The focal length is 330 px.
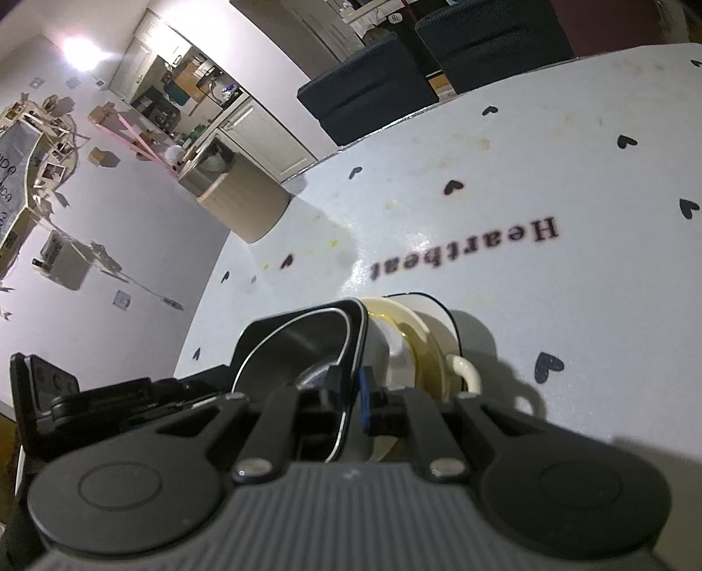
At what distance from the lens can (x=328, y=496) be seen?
0.168 ft

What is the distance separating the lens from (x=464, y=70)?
26.49 inches

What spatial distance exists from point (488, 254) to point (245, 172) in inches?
20.43

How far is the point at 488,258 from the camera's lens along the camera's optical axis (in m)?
0.303

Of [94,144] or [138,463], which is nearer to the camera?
[138,463]

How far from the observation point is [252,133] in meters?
2.381

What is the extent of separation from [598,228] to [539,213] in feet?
0.224

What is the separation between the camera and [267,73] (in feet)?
5.931

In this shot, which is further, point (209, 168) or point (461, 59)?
point (461, 59)

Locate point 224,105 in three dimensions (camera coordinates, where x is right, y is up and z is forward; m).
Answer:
(-1.044, 1.586, 2.155)

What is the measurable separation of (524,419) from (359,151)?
60.9 centimetres

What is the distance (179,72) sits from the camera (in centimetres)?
195.5

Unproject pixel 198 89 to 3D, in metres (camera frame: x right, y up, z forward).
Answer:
(-1.372, 1.860, 2.195)

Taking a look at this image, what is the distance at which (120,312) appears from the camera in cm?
95.5

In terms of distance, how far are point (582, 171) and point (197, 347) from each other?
71.3 cm

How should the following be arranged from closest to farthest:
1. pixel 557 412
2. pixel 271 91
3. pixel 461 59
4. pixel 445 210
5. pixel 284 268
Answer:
pixel 557 412 → pixel 445 210 → pixel 284 268 → pixel 461 59 → pixel 271 91

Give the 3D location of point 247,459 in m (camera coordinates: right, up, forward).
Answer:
(-0.022, -0.034, 0.060)

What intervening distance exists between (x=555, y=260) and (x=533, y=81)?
0.363 metres

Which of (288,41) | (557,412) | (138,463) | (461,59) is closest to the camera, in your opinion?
(138,463)

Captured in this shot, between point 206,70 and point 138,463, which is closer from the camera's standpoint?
point 138,463

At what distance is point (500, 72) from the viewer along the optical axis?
25.23 inches

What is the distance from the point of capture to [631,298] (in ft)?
0.629

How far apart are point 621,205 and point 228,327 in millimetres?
607
